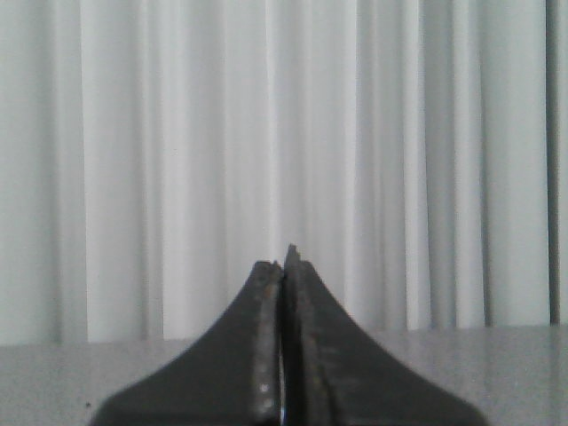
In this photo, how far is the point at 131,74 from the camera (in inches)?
29.63

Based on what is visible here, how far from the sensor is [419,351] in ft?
2.138

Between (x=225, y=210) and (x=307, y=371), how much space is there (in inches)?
27.50

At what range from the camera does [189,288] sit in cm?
73.9

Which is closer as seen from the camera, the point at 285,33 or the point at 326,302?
the point at 326,302

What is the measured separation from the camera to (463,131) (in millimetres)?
754

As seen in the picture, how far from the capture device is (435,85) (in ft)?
2.519

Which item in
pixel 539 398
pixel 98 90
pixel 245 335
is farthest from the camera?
pixel 98 90

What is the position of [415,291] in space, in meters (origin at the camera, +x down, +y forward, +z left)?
(0.169, 0.753, -0.226)

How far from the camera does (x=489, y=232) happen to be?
0.783 meters

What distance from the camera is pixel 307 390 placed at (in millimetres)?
72

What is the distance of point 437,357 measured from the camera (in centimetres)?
62.4

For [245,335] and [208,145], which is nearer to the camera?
[245,335]

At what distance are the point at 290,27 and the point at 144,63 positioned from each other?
0.261 metres

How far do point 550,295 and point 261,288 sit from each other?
0.829m

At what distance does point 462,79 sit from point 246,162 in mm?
400

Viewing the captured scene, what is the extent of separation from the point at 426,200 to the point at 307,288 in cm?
69.9

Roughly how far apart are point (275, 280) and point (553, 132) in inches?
31.92

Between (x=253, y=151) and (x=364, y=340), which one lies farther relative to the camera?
(x=253, y=151)

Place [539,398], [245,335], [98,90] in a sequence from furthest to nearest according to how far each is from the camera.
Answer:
[98,90] → [539,398] → [245,335]

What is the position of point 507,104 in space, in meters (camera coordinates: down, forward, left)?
(-0.154, 0.760, -0.385)

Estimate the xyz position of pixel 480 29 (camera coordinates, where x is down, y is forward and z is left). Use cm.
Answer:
(-28.7, 76.9, -34.3)

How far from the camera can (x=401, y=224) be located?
0.764 meters
